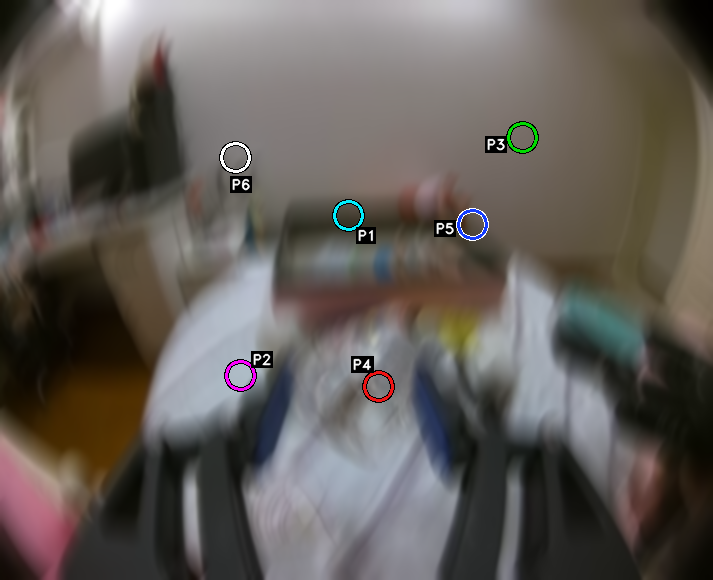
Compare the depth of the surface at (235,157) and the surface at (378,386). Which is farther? The surface at (235,157)
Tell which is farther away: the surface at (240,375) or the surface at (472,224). The surface at (472,224)
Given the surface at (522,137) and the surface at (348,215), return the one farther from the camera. The surface at (522,137)
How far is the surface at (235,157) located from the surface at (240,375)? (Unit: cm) Roughly 130.4 centimetres
